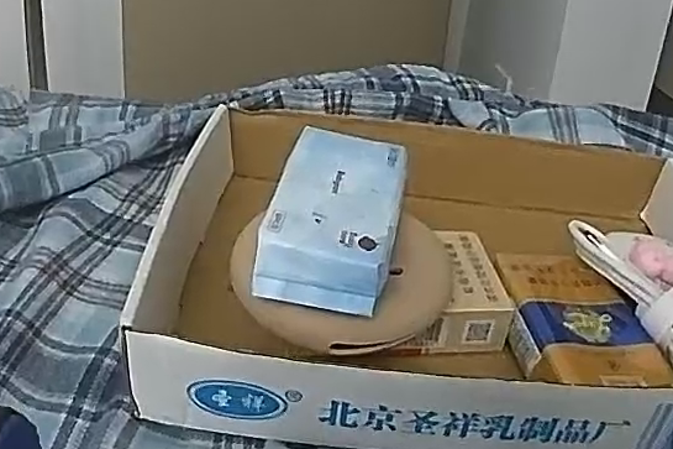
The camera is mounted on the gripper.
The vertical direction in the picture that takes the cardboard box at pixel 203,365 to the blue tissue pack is up.
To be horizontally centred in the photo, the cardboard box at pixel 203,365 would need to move right.
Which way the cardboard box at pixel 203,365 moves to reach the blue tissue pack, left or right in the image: right.
